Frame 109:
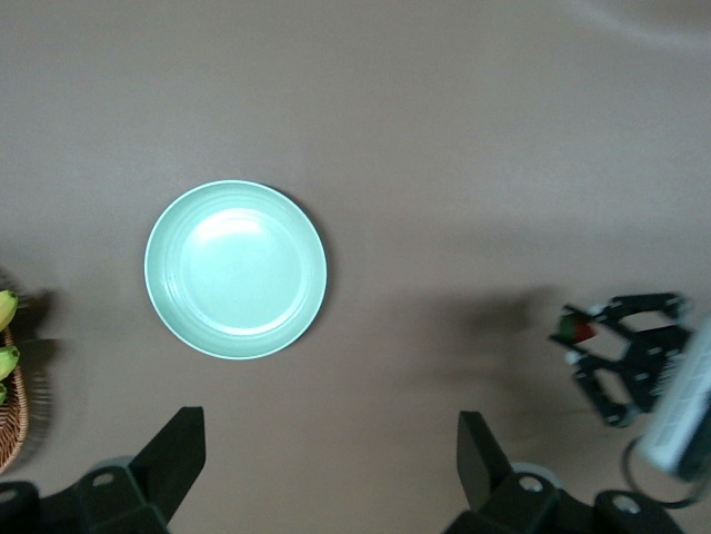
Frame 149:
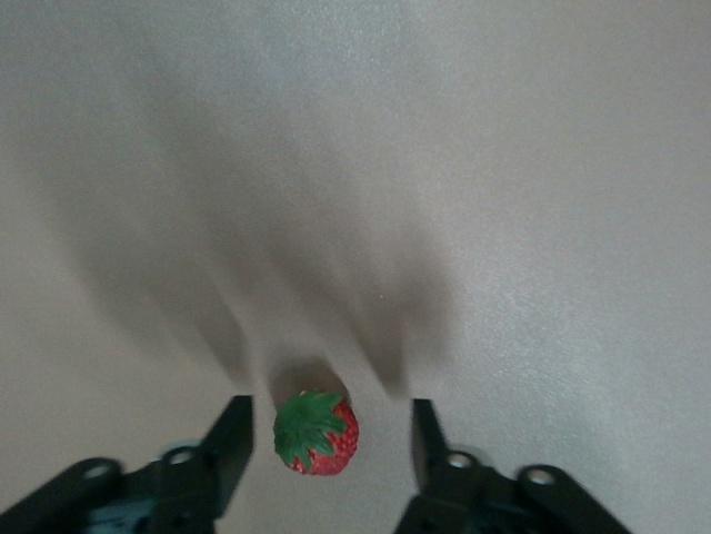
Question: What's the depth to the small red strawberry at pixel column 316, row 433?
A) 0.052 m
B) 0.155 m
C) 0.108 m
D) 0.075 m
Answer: B

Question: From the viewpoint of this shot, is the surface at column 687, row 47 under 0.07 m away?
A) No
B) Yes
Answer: A

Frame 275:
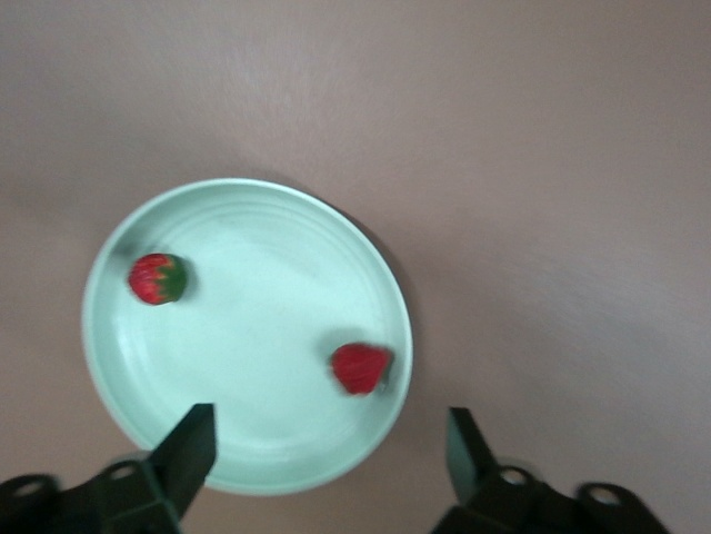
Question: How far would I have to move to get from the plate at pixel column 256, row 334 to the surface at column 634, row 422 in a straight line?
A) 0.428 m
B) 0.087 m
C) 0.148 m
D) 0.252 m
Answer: D

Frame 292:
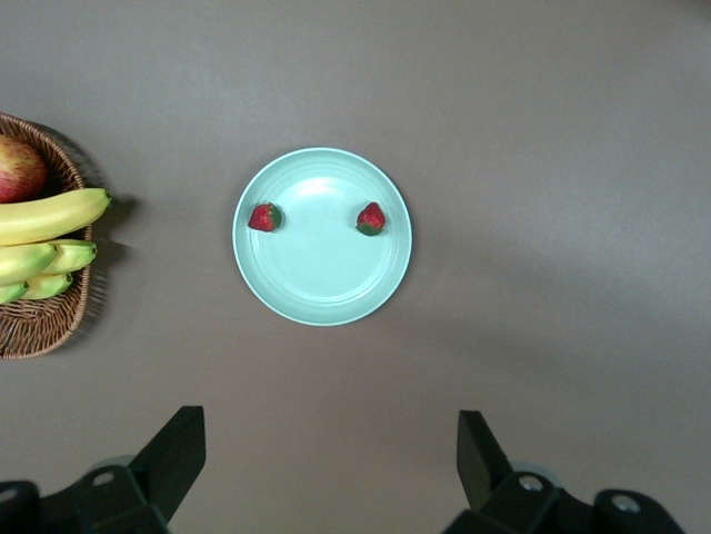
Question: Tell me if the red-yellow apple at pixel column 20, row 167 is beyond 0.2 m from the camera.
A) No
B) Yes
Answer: B

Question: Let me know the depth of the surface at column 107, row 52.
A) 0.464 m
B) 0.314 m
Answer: A

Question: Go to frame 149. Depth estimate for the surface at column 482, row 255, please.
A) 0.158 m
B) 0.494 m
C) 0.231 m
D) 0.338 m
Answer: A

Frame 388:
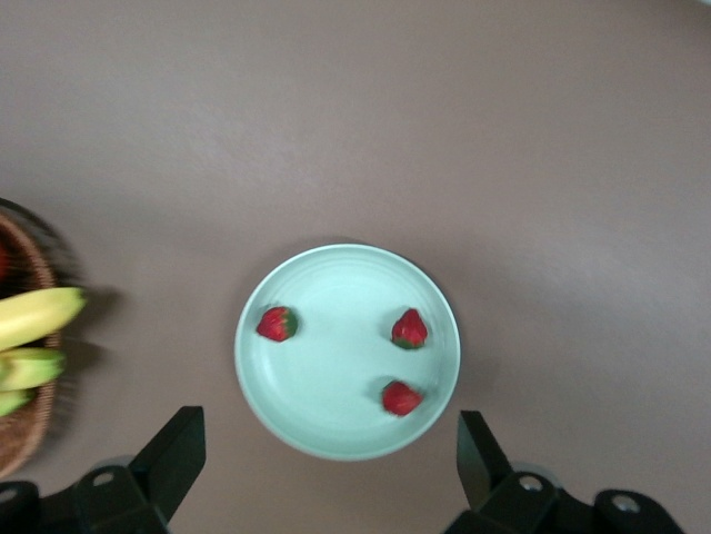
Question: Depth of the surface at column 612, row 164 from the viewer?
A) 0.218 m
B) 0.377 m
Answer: B

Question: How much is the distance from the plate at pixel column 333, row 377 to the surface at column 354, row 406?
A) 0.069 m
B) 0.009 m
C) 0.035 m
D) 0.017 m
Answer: C

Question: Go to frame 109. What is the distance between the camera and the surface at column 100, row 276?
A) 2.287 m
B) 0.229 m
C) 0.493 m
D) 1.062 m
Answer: C

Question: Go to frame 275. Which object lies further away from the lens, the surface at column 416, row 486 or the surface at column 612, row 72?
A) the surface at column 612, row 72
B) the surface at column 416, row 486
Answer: B

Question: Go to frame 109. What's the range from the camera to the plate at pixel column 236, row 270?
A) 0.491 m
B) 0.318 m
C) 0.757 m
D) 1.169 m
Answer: A

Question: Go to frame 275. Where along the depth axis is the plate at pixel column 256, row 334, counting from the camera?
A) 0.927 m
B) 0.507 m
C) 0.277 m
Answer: C

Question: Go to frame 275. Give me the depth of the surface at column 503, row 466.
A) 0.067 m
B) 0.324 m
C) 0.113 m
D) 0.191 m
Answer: C

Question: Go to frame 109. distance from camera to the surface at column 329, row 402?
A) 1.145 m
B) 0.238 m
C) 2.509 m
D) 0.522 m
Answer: D

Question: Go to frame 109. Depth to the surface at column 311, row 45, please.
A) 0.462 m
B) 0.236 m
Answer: A

